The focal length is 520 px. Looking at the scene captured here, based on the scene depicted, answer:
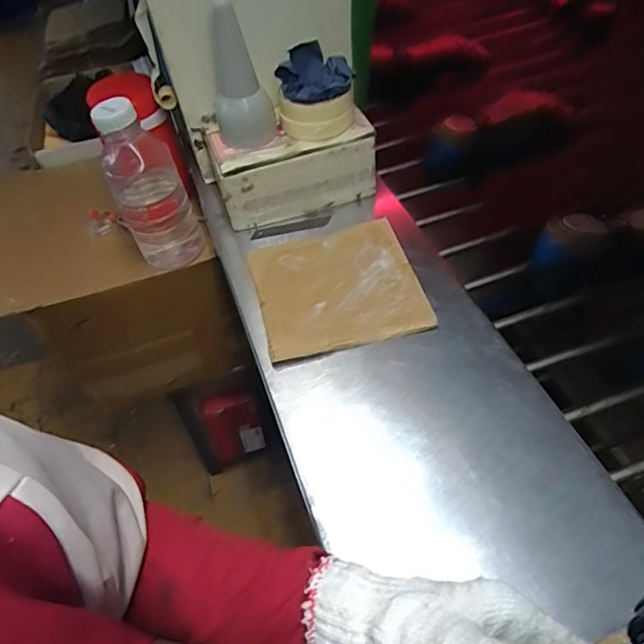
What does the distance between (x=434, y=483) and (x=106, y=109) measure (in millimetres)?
537

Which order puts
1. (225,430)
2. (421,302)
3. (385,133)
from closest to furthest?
(421,302)
(385,133)
(225,430)

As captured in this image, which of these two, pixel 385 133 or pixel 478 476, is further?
pixel 385 133

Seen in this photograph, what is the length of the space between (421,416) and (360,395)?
0.059 metres

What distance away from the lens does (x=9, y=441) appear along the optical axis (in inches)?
9.05

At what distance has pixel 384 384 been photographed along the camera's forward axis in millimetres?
491

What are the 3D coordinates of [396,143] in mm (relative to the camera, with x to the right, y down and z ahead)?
(122, -294, 847)

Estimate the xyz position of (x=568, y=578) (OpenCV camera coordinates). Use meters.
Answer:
(0.178, 0.185, 0.372)

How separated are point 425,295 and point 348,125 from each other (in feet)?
0.766

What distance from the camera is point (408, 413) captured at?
1.540 ft

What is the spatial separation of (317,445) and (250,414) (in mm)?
687

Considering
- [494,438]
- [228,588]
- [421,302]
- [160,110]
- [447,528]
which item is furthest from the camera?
[160,110]

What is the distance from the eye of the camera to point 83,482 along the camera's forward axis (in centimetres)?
27.2

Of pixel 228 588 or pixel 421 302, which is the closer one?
pixel 228 588

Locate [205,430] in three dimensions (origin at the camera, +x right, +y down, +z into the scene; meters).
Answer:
(-0.262, 0.243, 1.154)

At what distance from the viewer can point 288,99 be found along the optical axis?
1.965ft

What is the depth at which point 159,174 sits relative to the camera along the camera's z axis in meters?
0.668

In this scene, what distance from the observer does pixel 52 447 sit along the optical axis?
0.267 metres

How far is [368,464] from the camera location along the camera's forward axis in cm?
44.3

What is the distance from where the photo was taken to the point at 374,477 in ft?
1.429

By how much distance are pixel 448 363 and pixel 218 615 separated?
0.301m

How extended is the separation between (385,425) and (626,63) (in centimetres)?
88.3

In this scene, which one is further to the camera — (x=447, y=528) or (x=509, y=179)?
(x=509, y=179)
